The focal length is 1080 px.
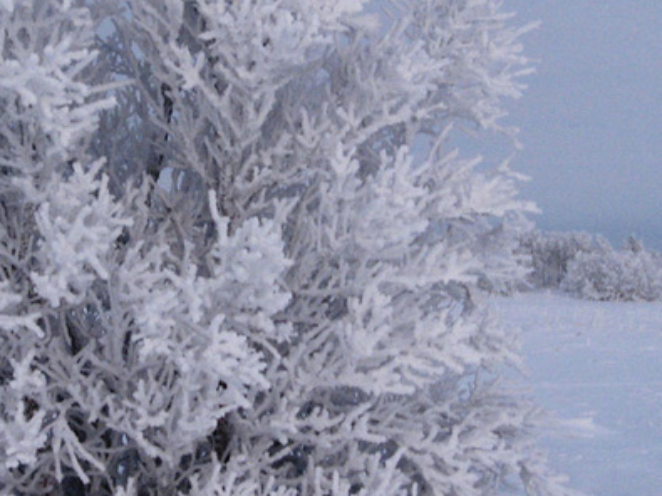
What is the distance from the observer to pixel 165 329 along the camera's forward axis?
5.31 metres

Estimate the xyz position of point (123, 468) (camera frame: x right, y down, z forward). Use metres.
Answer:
(-1.29, 1.36, 6.72)

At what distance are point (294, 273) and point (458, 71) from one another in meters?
1.63

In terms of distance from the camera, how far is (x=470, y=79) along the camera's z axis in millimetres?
6746

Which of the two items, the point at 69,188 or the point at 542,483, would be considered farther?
the point at 542,483

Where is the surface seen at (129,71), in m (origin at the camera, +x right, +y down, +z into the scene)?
(-1.25, -1.10, 6.60)

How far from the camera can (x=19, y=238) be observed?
585cm

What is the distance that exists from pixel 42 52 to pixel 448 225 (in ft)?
9.53

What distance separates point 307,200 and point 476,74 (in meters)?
1.30

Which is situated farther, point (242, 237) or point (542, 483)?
point (542, 483)

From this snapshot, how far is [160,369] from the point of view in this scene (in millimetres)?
5966

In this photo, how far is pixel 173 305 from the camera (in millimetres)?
5341

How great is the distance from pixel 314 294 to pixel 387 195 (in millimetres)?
790

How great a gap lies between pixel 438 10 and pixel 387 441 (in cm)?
271

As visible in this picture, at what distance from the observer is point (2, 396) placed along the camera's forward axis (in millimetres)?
5542

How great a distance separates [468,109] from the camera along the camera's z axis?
684cm

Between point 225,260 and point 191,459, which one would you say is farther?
point 191,459

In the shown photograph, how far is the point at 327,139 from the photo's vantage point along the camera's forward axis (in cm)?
620

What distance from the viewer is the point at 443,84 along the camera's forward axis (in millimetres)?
6886

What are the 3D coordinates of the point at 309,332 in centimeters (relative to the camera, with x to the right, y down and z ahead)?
(-13, 49, 631)

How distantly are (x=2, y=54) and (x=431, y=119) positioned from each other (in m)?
2.84
